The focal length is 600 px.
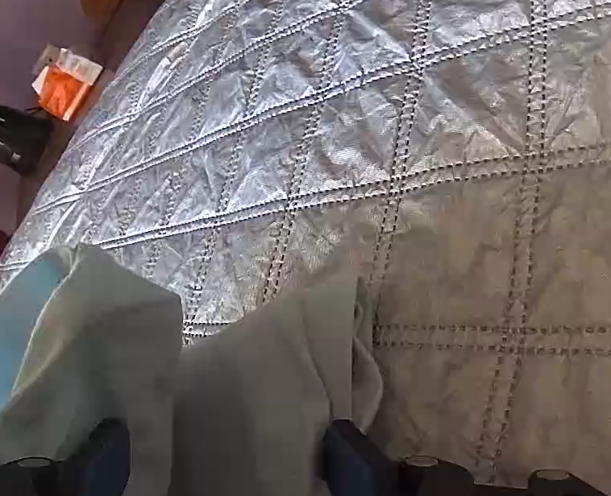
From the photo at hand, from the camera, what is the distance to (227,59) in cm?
32.9

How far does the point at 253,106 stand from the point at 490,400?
19.3 cm

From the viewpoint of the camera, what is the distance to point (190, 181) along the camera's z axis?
30.6cm

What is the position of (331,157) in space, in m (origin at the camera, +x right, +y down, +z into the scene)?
(0.010, -0.034, 0.226)

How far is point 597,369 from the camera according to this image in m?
0.125

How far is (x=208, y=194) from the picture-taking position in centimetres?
28.7

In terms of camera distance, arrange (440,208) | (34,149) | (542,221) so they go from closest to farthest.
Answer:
(542,221) → (440,208) → (34,149)

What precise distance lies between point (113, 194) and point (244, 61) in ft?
0.442

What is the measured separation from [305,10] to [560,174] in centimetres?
17.9

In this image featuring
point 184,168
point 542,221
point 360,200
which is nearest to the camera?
point 542,221

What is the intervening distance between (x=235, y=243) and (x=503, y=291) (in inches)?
5.06

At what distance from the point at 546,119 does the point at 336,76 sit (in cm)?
10.7

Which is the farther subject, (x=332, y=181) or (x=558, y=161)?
(x=332, y=181)

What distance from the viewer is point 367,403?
0.489 feet

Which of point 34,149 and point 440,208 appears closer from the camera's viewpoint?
point 440,208

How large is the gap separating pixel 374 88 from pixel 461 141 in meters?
0.054

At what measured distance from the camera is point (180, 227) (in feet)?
0.969

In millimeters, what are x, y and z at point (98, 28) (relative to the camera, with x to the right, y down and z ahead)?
(-439, -491, 1207)

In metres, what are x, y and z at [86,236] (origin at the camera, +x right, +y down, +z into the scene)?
(-0.147, -0.009, 0.389)

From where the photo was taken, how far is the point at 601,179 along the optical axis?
5.57 inches

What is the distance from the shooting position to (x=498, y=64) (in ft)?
0.596

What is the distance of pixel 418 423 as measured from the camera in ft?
0.507

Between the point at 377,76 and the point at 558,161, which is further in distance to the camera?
the point at 377,76
